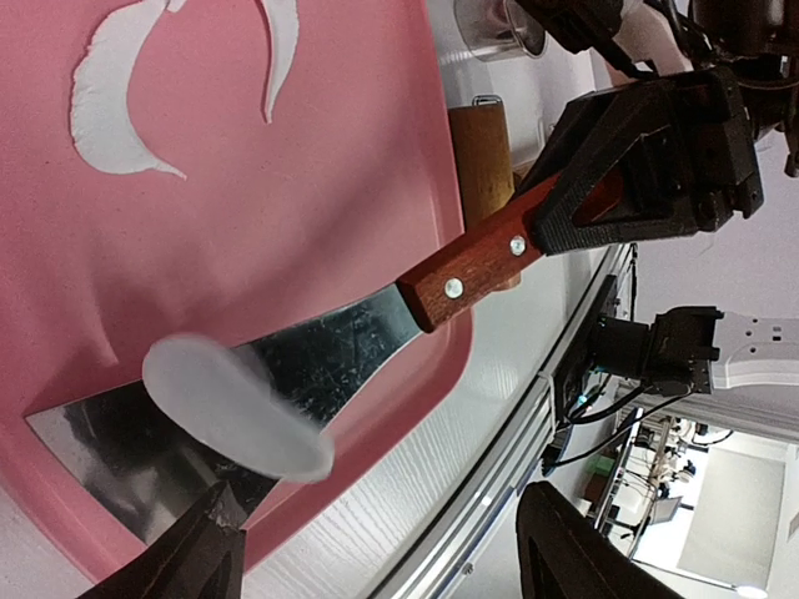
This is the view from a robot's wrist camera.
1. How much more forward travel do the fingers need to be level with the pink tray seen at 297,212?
about 0.089m
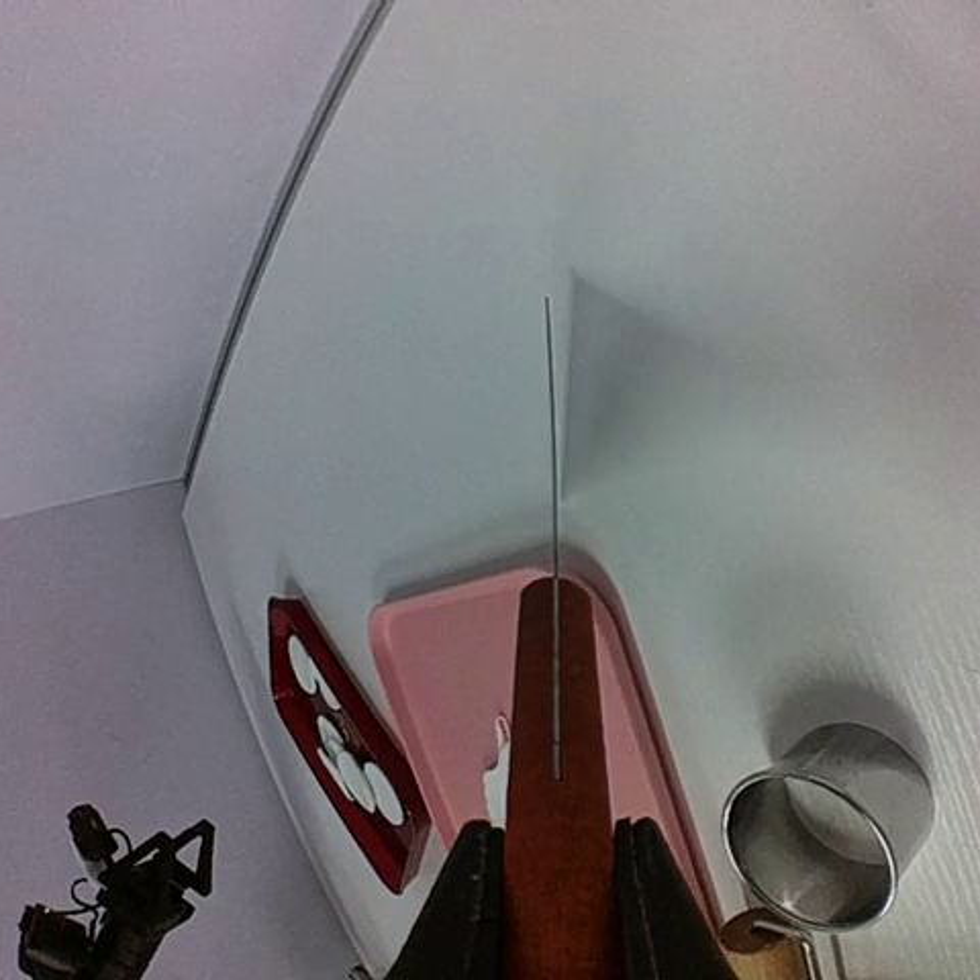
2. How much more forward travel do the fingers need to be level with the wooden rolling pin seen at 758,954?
about 0.053m
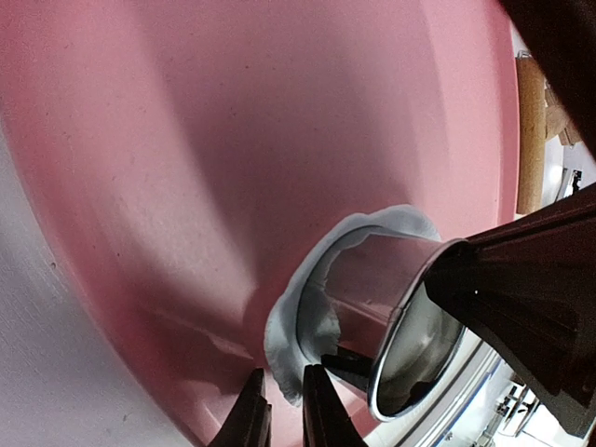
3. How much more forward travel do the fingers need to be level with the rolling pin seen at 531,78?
about 0.103m
